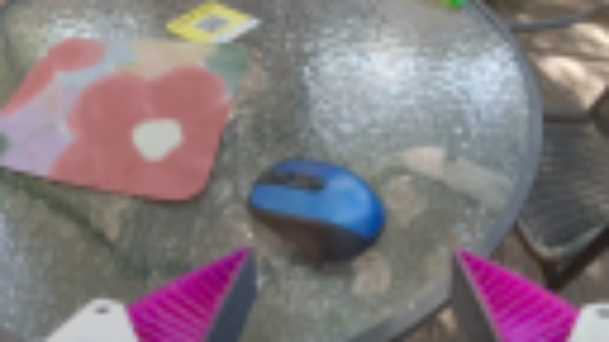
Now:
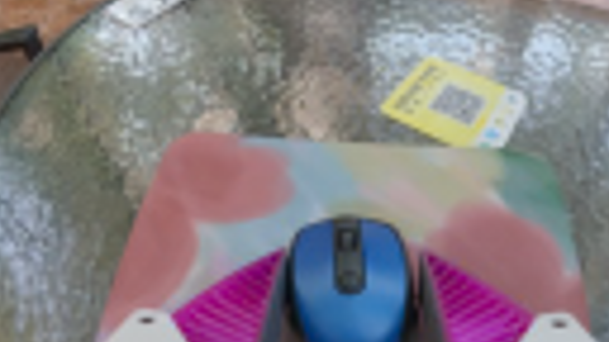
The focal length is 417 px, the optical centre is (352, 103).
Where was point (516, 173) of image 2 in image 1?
[222, 53]
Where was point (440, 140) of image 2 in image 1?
[189, 39]
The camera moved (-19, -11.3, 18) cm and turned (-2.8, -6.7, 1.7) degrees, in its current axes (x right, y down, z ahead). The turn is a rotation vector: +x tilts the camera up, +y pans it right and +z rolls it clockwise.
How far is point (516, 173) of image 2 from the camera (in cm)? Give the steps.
Match in image 1: (222, 53)
Lens distortion: too large to triangulate
Estimated depth ≈ 24.8 cm
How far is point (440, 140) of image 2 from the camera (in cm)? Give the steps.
Match in image 1: (189, 39)
Lens distortion: too large to triangulate
Estimated depth ≈ 27.0 cm
